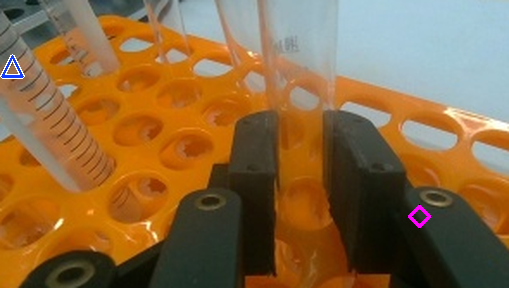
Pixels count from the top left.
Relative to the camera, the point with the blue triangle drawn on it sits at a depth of 90 mm.
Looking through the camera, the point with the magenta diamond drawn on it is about 65 mm away.
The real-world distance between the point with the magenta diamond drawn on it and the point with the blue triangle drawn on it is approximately 94 mm.
